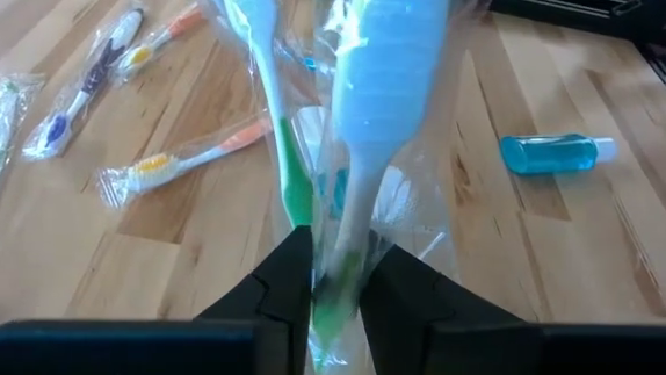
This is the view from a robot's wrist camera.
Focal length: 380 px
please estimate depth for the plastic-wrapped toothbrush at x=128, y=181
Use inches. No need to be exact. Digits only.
9
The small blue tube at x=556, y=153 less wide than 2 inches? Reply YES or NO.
YES
